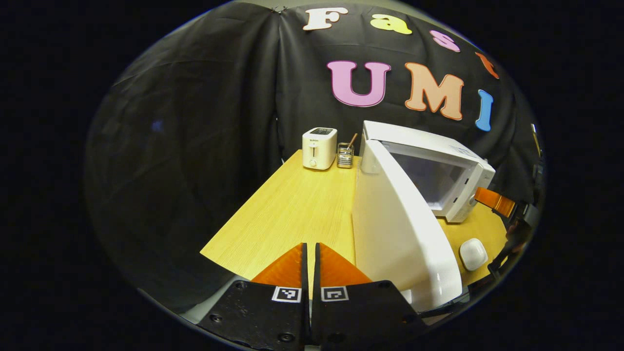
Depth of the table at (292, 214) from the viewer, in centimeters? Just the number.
42.0

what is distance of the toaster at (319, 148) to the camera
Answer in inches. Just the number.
23.5

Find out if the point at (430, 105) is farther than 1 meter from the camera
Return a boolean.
false

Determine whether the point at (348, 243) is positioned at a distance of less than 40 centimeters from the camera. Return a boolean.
true

